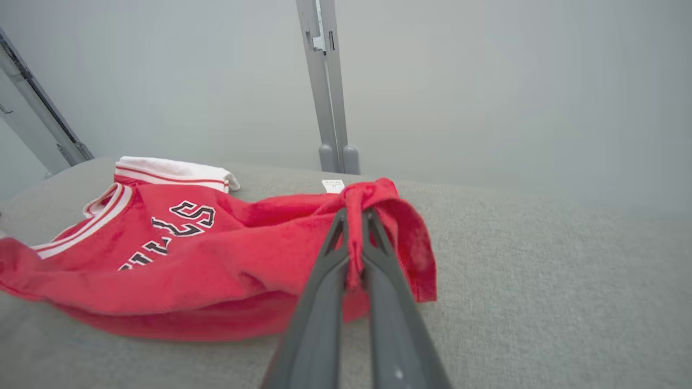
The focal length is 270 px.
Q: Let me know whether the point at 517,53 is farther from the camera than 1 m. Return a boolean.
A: False
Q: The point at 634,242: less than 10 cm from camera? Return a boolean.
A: False
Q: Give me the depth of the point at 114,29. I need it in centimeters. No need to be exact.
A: Seen from the camera, the point at 114,29 lies at a depth of 67 cm.
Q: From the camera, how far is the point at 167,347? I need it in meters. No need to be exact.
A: The estimated depth of the point at 167,347 from the camera is 0.20 m.
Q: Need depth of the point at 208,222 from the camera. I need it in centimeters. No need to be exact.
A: From where the picture was taken, the point at 208,222 is about 29 cm away.
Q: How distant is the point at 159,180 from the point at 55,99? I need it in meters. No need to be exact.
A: The distance separating the point at 55,99 and the point at 159,180 is roughly 1.02 m.
